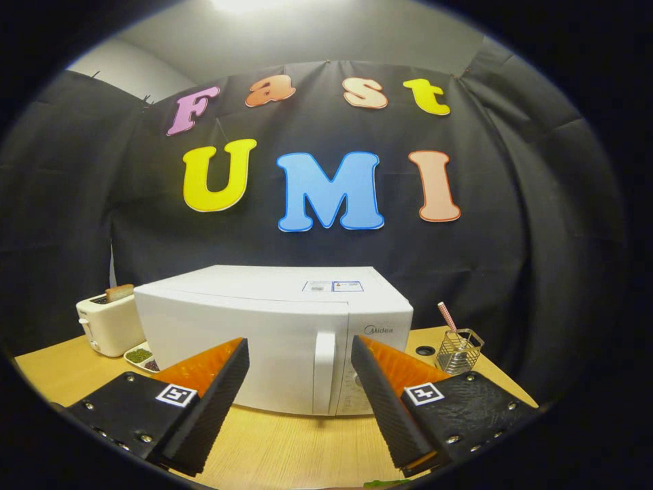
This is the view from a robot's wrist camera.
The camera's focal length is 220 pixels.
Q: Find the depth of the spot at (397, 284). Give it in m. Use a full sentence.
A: Measured from the camera, the spot at (397, 284) is 0.650 meters away.
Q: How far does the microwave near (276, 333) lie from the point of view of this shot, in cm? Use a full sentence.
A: Seen from the camera, the microwave near (276, 333) lies at a depth of 22.6 centimeters.
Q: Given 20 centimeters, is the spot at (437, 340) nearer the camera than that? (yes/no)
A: no
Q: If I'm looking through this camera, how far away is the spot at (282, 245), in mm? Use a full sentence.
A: Along the camera's viewing axis, the spot at (282, 245) is 676 millimeters out.
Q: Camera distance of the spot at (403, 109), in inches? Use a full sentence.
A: The spot at (403, 109) lies at roughly 26.1 inches from the camera.
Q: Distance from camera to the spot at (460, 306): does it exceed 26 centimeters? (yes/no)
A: yes
